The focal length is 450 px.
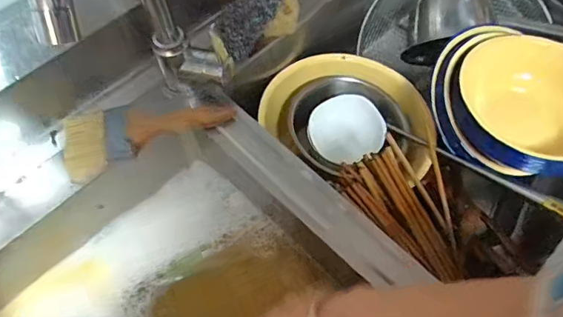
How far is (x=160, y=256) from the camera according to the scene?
583 mm

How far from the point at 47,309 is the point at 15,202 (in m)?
0.13

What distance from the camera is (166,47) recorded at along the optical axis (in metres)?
0.50

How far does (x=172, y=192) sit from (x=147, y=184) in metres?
0.04

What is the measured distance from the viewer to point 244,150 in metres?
0.52

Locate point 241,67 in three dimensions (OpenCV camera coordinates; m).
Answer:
(-0.048, -0.111, 0.553)

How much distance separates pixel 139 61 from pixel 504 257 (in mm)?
534

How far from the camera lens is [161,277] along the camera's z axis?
0.58 m

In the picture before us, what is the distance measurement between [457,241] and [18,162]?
1.768 feet

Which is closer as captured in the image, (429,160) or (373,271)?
(373,271)

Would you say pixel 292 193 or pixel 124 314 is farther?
pixel 124 314

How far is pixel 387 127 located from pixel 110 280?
0.43m

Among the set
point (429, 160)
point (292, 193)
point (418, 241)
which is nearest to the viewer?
point (292, 193)

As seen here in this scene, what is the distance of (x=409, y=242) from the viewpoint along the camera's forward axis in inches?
21.17

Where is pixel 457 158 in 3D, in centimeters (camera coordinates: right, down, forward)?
(23.3, -0.1, 58.7)

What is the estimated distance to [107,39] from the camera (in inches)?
20.75

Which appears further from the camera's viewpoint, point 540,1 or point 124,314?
point 540,1

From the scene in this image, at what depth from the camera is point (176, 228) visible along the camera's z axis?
600 millimetres

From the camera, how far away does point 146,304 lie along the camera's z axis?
0.56 metres

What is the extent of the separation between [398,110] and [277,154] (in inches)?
9.73

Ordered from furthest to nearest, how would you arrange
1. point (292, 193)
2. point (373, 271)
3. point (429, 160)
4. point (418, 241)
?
point (429, 160), point (418, 241), point (292, 193), point (373, 271)

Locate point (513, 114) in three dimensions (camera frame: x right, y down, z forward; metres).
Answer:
(0.340, -0.065, 0.647)

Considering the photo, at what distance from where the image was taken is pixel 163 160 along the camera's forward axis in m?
0.58
